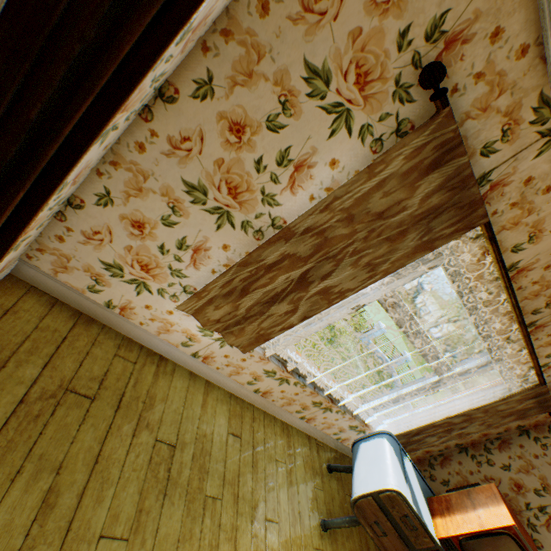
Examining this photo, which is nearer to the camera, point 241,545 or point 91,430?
point 91,430

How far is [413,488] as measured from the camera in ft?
9.04

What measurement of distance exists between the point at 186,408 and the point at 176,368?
13.3 inches

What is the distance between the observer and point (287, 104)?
1296 millimetres

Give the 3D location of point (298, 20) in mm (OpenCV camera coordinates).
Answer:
(93, -1035, 1117)

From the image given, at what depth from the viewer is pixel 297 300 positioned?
191cm

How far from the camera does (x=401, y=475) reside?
2686mm

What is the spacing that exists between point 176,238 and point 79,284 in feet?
2.66

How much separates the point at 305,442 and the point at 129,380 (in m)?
2.31

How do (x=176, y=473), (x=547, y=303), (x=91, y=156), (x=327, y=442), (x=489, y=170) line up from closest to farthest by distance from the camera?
(x=91, y=156)
(x=489, y=170)
(x=176, y=473)
(x=547, y=303)
(x=327, y=442)

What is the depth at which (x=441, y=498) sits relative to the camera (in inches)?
111

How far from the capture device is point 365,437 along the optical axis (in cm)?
318

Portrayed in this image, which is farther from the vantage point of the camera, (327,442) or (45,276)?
(327,442)

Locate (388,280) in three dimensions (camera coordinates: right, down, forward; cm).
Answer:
(87, 4, 211)

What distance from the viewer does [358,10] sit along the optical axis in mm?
1108

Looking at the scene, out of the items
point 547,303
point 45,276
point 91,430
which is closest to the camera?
point 91,430

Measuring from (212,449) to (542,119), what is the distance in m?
3.04

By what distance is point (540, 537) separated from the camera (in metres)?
3.15

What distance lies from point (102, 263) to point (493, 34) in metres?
2.35

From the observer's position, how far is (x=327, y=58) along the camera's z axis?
1198 mm

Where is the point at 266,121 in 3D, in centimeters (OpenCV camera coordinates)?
(-4, -74, 133)

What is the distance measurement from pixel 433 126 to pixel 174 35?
1.18m

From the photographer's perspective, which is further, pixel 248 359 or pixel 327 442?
pixel 327 442
